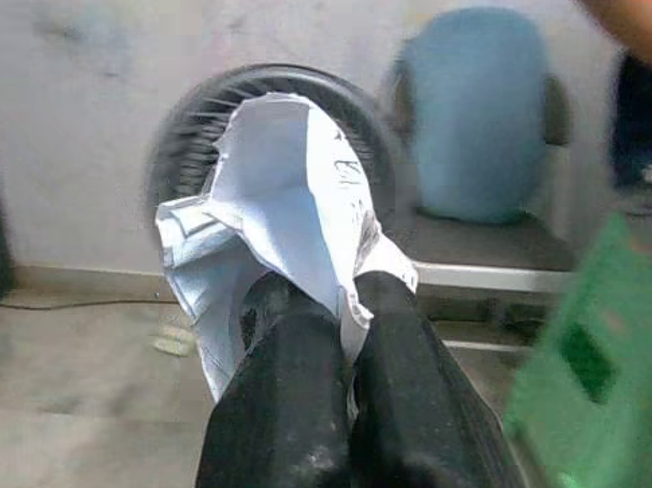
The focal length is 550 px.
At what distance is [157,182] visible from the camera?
53.0cm

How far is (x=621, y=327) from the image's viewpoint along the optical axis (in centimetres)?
87.5

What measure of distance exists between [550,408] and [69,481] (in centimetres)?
88.2

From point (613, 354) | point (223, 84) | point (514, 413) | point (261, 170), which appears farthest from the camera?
point (514, 413)

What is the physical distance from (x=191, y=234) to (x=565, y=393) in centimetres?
99.2

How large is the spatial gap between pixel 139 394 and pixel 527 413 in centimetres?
79.9

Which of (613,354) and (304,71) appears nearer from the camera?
(304,71)

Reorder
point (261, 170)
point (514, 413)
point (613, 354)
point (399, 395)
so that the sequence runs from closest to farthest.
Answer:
1. point (399, 395)
2. point (261, 170)
3. point (613, 354)
4. point (514, 413)

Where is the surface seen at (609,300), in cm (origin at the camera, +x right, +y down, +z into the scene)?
(45.5, 9.2, 90.4)

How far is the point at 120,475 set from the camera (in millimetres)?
971

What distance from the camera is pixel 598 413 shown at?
34.47 inches

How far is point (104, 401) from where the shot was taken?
1124 millimetres

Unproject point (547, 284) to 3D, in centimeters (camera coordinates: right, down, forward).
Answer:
(41.7, 7.7, 105.3)

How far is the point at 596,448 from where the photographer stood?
86.7 centimetres

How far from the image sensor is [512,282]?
1.052 m

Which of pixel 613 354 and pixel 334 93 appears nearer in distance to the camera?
pixel 334 93

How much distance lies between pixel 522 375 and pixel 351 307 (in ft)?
3.631

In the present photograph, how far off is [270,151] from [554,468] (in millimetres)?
1035

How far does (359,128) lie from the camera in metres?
0.535

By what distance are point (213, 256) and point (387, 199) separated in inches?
18.03

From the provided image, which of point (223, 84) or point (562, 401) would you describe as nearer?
point (223, 84)

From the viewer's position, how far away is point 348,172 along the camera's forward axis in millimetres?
90

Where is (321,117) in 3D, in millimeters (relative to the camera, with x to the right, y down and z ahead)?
(-1, -21, 92)
